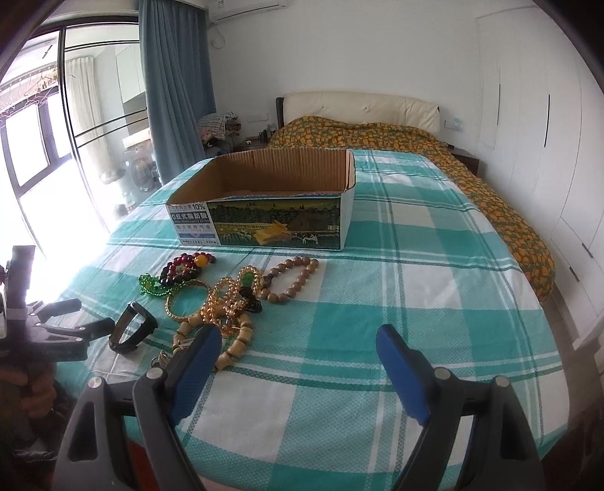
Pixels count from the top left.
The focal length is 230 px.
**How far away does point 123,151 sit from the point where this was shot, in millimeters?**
about 2053mm

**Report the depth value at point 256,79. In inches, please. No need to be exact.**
about 78in

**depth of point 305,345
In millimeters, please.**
about 216mm

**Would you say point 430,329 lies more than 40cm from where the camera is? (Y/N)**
N

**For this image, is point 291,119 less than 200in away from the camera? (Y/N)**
Y

